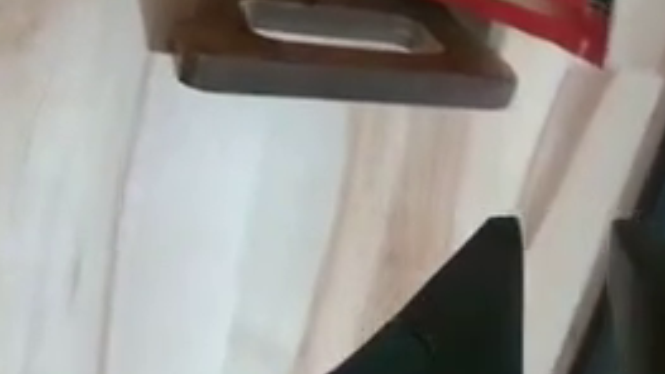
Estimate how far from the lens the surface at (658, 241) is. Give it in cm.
9.4cm

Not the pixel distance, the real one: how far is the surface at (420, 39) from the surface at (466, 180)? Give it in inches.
3.5in

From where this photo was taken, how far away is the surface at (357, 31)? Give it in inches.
6.7in

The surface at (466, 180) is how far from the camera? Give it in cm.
25.4cm

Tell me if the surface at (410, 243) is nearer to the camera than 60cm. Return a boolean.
true

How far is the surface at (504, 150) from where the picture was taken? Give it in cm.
25.2cm

